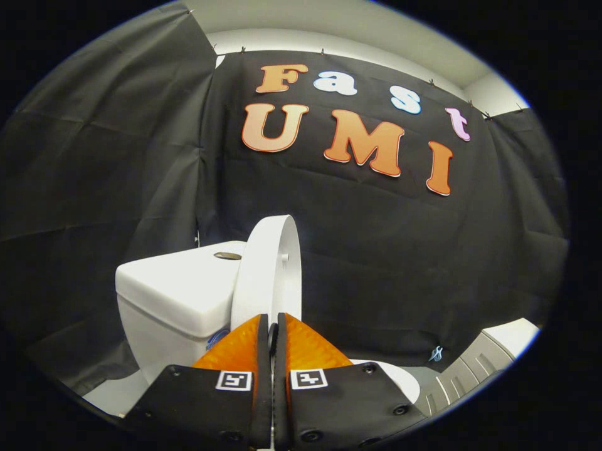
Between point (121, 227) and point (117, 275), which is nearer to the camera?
point (117, 275)

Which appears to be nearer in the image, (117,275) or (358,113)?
(117,275)

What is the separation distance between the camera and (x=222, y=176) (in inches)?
40.98

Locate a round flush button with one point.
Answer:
(227, 255)

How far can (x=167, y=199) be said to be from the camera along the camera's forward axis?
0.83m

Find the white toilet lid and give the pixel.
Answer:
[267, 269]

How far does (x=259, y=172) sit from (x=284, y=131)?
29.2cm

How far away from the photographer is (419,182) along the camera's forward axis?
931 mm

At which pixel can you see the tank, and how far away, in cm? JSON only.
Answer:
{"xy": [173, 288], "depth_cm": 15.6}

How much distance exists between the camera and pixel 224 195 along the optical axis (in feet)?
3.41

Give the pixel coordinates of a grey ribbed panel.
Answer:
(464, 372)

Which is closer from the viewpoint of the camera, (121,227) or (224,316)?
(224,316)

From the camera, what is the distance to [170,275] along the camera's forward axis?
0.594 feet

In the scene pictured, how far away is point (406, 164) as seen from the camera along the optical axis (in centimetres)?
93.4

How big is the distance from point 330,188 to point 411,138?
600 mm

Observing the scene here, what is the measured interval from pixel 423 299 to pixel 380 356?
1.621 feet

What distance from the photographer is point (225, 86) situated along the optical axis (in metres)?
1.01

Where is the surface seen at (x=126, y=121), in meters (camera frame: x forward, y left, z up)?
(0.515, 0.703, 0.528)

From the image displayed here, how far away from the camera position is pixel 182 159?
89.0cm

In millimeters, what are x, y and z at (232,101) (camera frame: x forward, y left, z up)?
(1023, 392, 916)

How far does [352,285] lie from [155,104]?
1427mm
